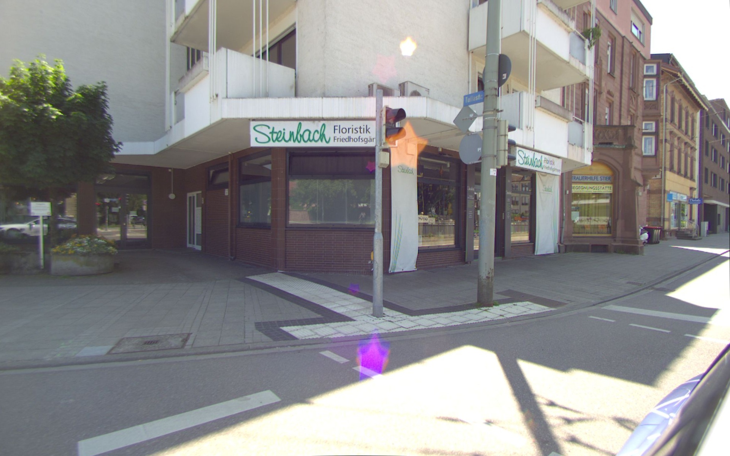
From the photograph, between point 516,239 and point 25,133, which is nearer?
point 25,133

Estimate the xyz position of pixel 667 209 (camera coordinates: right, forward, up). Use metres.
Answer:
(23.52, 28.92, 1.00)

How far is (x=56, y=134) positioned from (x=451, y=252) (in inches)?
400

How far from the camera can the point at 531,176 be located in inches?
576

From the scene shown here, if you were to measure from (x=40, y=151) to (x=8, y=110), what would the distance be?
0.89m

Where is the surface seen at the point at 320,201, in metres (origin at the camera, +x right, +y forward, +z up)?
(-1.01, 9.67, 0.55)

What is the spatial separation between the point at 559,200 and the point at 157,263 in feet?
49.7

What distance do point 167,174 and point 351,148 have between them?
9432 mm

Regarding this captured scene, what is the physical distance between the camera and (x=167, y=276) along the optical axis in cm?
863

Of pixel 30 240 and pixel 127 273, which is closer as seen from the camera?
pixel 127 273

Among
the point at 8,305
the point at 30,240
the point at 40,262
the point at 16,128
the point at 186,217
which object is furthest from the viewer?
the point at 186,217

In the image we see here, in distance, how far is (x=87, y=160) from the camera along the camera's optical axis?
9.25 meters

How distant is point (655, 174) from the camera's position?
29503mm

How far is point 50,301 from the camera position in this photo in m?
6.32

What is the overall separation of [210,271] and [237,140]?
3.38 m

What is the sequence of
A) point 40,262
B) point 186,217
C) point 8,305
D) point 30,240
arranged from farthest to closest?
1. point 186,217
2. point 30,240
3. point 40,262
4. point 8,305

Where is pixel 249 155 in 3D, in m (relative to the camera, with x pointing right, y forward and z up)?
(-3.22, 10.97, 1.90)

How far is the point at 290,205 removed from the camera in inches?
379

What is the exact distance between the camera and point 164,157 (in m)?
12.9

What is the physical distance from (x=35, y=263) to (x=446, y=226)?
34.4ft

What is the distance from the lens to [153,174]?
14.8 metres

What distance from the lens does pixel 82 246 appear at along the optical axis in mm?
8658

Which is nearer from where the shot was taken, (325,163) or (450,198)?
(325,163)
